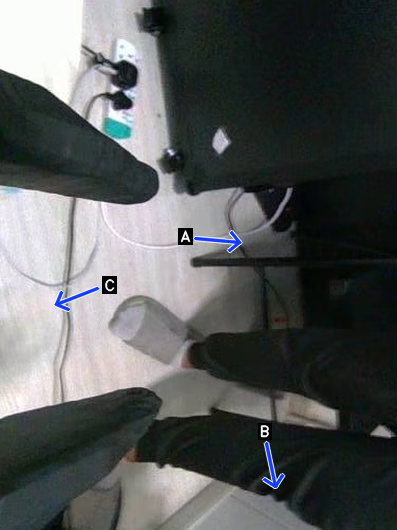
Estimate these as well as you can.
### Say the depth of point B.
Estimated at 67.4 cm.

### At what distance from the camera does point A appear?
The camera is 112.1 cm from point A.

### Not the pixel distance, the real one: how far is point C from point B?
The distance is about 49.0 cm.

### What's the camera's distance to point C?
About 80.4 cm.

